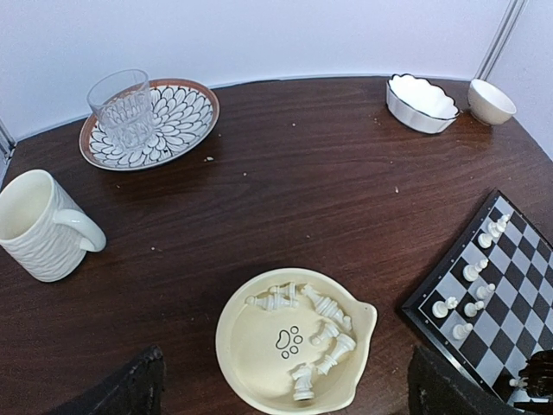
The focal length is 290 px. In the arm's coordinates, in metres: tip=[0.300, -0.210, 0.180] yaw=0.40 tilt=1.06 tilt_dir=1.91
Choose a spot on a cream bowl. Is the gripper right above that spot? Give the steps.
Cream bowl: at (257, 356)
Where the gripper would land: (268, 385)
Error right in the image ≈ -0.011 m
Error up in the image ≈ 0.026 m
Image right, in the arm's axes = (cos(yaw), sin(yaw)) = (cos(0.40), sin(0.40)) = (0.921, 0.389)
Image up, in the arm's axes = (-sin(yaw), cos(yaw)) = (-0.389, 0.921)
Move = error right × image right + error up × image up = -0.011 × (0.921, 0.389) + 0.026 × (-0.389, 0.921) = (-0.020, 0.020) m
Goal = tip + move = (0.300, -0.210) + (-0.020, 0.020) = (0.280, -0.190) m
Length of the move = √((-0.020)² + 0.020²) = 0.028 m
Lined up (within 0.02 m)? 0.028 ≥ 0.02, so no
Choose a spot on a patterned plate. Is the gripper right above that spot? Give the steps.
Patterned plate: at (185, 105)
Where the gripper would land: (268, 385)
Error right in the image ≈ -0.145 m
Error up in the image ≈ 0.368 m
Image right, in the arm's axes = (cos(yaw), sin(yaw)) = (cos(0.40), sin(0.40)) = (0.921, 0.389)
Image up, in the arm's axes = (-sin(yaw), cos(yaw)) = (-0.389, 0.921)
Move = error right × image right + error up × image up = -0.145 × (0.921, 0.389) + 0.368 × (-0.389, 0.921) = (-0.277, 0.283) m
Goal = tip + move = (0.300, -0.210) + (-0.277, 0.283) = (0.023, 0.073) m
Length of the move = √((-0.277)² + 0.283²) = 0.396 m
Lined up (within 0.02 m)? 0.396 ≥ 0.02, so no
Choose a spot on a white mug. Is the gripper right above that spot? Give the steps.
White mug: at (47, 233)
Where the gripper would land: (268, 385)
Error right in the image ≈ -0.221 m
Error up in the image ≈ 0.099 m
Image right, in the arm's axes = (cos(yaw), sin(yaw)) = (cos(0.40), sin(0.40)) = (0.921, 0.389)
Image up, in the arm's axes = (-sin(yaw), cos(yaw)) = (-0.389, 0.921)
Move = error right × image right + error up × image up = -0.221 × (0.921, 0.389) + 0.099 × (-0.389, 0.921) = (-0.242, 0.005) m
Goal = tip + move = (0.300, -0.210) + (-0.242, 0.005) = (0.058, -0.205) m
Length of the move = √((-0.242)² + 0.005²) = 0.242 m
Lined up (within 0.02 m)? 0.242 ≥ 0.02, so no
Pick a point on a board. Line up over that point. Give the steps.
Board: at (513, 326)
Where the gripper would land: (268, 385)
Error right in the image ≈ 0.281 m
Error up in the image ≈ 0.033 m
Image right, in the arm's axes = (cos(yaw), sin(yaw)) = (cos(0.40), sin(0.40)) = (0.921, 0.389)
Image up, in the arm's axes = (-sin(yaw), cos(yaw)) = (-0.389, 0.921)
Move = error right × image right + error up × image up = 0.281 × (0.921, 0.389) + 0.033 × (-0.389, 0.921) = (0.246, 0.140) m
Goal = tip + move = (0.300, -0.210) + (0.246, 0.140) = (0.546, -0.070) m
Length of the move = √(0.246² + 0.140²) = 0.283 m
Lined up to begin with (within 0.02 m)? 0.283 ≥ 0.02, so no
